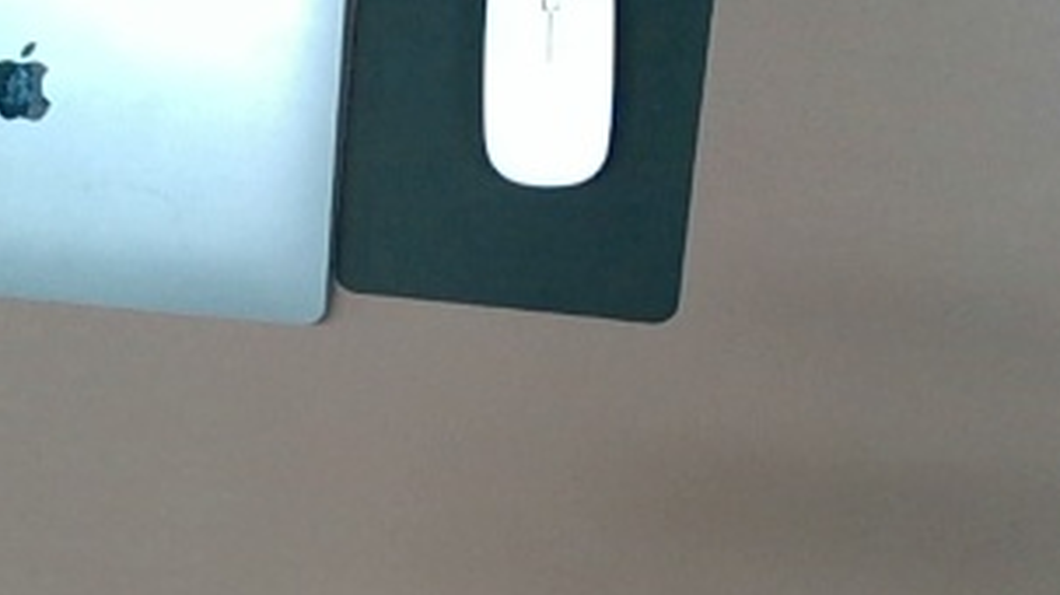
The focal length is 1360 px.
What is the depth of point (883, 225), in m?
0.635
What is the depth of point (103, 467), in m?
0.667
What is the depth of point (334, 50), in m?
0.624
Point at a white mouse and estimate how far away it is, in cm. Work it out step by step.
Location: (547, 43)
Edge pixels: (484, 61), (613, 61)
Span in the image = 613 - 484 = 129 px
Physical span ≈ 5.9 cm
Distance = focal length × physical span / span in the image = 1360 × 5.9 / 129 = 62.2 cm
